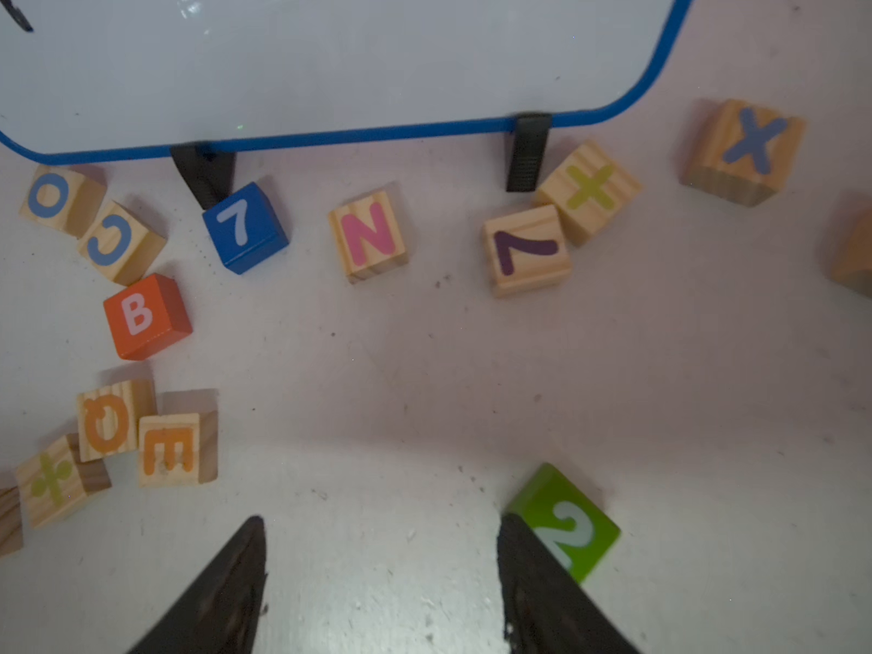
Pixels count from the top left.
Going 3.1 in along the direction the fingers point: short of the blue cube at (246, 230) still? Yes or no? yes
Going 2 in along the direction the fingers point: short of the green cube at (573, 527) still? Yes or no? no
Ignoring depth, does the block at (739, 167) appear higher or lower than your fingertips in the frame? higher
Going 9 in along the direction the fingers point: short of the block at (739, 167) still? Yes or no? no
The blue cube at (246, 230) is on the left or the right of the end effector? left
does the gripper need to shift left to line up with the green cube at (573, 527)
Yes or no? no
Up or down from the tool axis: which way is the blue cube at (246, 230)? up
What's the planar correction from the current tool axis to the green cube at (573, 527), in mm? right by 68 mm, down by 36 mm
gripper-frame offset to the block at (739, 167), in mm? right by 144 mm, up by 75 mm, forward by 103 mm
